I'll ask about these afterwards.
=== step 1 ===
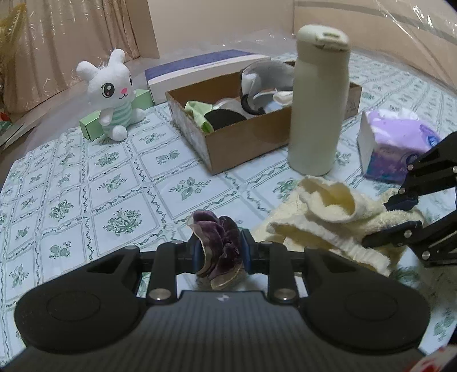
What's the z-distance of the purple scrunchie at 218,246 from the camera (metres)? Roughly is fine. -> ~0.13 m.
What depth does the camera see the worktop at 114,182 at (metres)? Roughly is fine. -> ~0.30 m.
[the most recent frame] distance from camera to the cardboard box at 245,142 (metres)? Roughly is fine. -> ~0.27 m.
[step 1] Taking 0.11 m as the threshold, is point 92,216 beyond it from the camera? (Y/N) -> Y.
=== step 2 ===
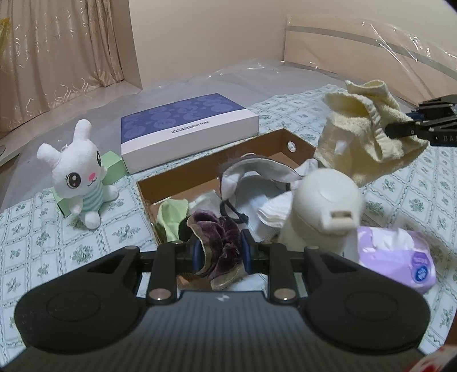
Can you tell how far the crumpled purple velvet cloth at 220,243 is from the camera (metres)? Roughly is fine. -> ~0.13 m.
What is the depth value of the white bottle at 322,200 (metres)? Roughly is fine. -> ~0.14 m.
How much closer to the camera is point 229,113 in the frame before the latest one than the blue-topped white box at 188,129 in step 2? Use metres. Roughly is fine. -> 0.15 m.
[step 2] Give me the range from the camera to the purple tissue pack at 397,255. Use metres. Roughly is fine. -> ~0.19 m.
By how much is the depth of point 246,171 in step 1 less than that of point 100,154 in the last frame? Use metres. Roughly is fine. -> 0.25 m.
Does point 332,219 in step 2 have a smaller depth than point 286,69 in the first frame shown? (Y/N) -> Y.
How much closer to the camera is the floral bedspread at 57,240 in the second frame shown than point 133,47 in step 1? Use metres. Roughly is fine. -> 1.17 m.
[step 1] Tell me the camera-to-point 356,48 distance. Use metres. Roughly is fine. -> ~1.02 m.
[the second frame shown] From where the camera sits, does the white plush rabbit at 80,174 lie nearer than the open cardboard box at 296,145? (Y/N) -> Y.
